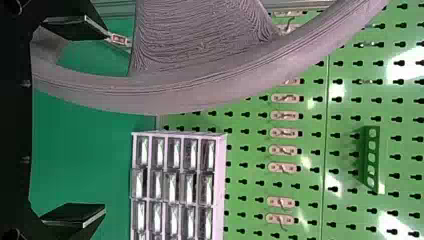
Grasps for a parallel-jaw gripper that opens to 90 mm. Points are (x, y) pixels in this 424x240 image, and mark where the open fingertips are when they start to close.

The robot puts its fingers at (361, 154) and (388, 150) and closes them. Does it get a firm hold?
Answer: Yes

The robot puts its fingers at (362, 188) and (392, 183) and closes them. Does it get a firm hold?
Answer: No

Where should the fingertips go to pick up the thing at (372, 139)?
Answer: [[359, 170], [389, 166]]

